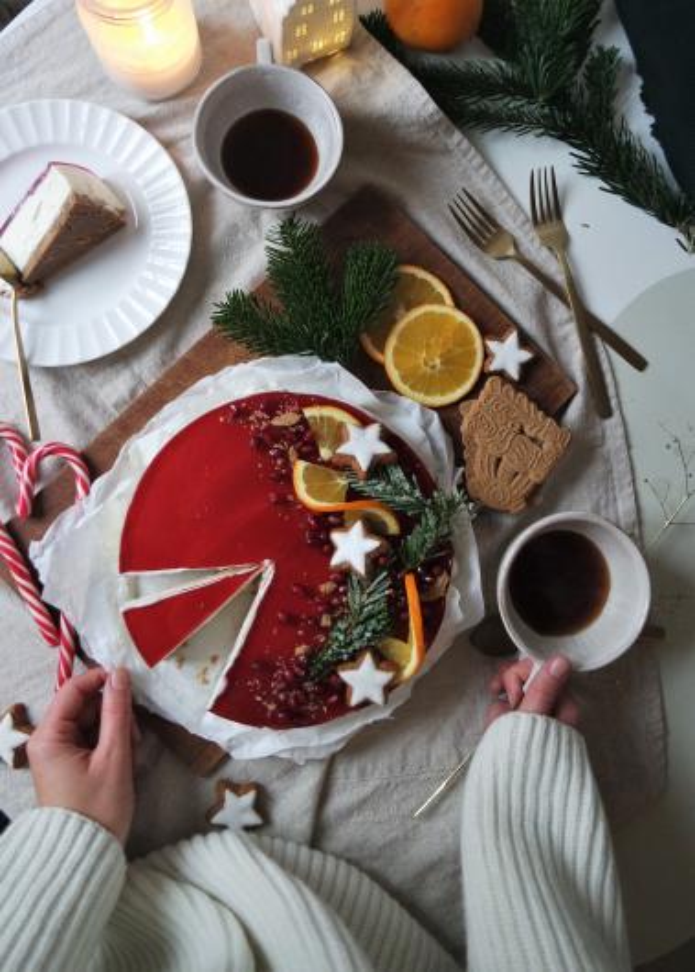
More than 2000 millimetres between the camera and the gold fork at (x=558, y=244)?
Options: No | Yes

No

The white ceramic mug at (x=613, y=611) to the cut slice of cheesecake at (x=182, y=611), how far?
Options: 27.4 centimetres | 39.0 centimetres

27.4 centimetres

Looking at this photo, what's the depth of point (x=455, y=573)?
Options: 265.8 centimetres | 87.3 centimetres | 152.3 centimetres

87.3 centimetres

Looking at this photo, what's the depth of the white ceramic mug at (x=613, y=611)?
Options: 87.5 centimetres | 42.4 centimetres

87.5 centimetres

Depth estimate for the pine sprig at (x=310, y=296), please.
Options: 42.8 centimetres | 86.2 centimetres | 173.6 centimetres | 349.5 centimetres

86.2 centimetres

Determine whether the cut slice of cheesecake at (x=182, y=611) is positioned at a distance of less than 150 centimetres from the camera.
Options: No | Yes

Yes

